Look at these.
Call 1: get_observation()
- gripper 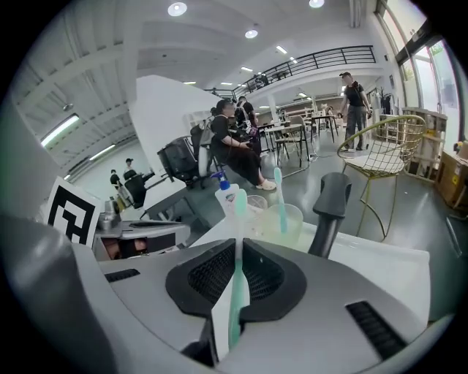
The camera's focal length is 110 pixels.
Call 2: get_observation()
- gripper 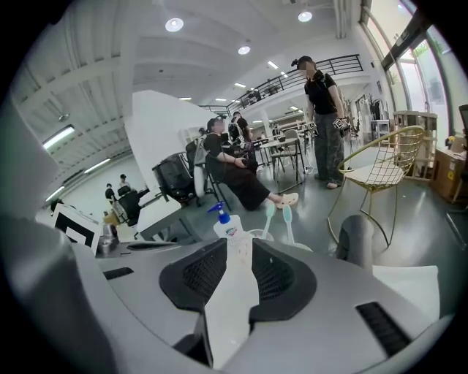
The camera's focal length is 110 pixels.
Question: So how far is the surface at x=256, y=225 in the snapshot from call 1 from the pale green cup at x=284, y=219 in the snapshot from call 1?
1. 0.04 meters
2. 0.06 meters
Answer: 2. 0.06 meters

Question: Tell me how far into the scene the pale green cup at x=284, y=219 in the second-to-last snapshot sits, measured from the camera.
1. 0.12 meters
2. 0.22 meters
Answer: 2. 0.22 meters

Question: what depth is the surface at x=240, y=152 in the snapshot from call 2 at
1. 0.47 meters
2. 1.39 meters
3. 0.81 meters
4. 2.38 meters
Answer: 2. 1.39 meters

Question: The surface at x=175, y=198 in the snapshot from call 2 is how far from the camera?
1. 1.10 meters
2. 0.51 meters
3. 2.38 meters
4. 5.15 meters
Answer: 3. 2.38 meters

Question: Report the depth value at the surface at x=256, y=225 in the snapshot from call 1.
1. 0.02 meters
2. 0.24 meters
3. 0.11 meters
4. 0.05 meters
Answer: 2. 0.24 meters

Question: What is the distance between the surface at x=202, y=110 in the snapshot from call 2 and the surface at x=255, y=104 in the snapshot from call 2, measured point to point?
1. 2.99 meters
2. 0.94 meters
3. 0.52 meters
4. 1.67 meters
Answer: 1. 2.99 meters

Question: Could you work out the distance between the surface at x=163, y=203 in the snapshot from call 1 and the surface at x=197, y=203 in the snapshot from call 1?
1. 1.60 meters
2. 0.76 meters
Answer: 2. 0.76 meters

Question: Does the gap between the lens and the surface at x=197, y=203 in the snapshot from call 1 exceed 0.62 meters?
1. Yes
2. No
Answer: 1. Yes

